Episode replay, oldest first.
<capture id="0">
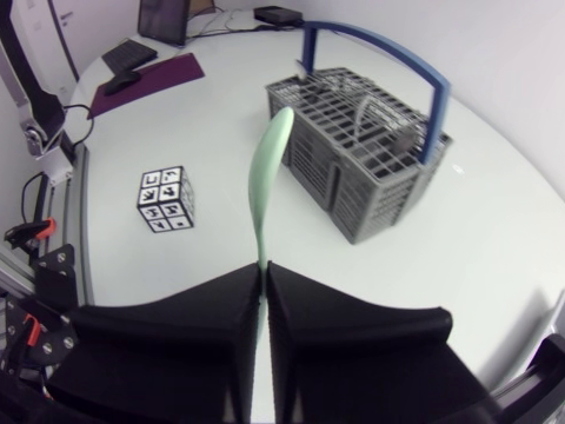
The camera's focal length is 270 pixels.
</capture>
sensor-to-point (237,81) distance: 59.1 centimeters
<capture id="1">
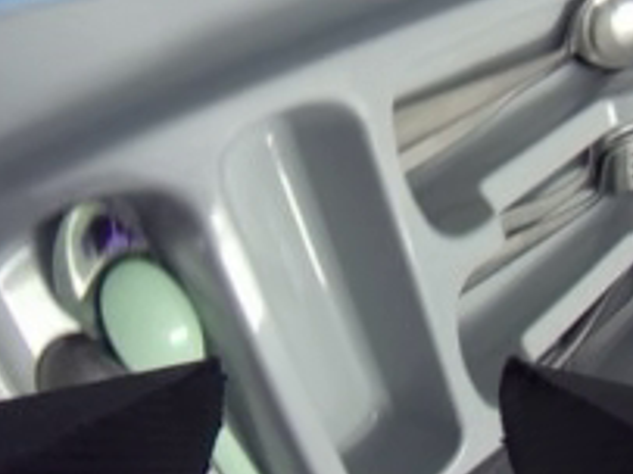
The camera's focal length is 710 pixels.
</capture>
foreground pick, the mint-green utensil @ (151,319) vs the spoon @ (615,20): the mint-green utensil
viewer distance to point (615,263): 29.6 centimeters
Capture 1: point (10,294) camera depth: 17.4 centimeters
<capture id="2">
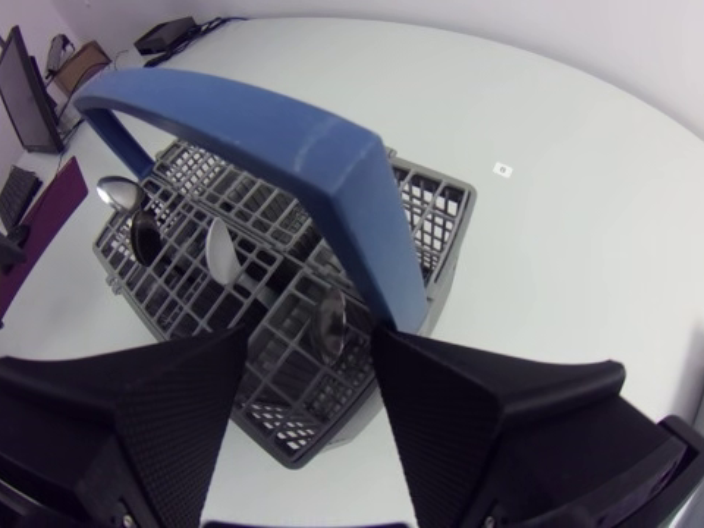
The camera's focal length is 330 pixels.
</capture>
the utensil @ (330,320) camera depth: 13.5 centimeters
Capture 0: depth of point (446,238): 32.8 centimeters
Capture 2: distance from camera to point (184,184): 19.4 centimeters
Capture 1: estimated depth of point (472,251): 20.9 centimeters
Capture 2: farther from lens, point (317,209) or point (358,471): point (358,471)
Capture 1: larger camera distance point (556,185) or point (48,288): point (556,185)
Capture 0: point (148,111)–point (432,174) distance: 58.3 centimeters
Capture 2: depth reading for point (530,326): 22.7 centimeters
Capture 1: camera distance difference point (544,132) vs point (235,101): 10.1 centimeters
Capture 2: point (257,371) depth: 13.1 centimeters
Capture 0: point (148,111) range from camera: 53.5 centimeters
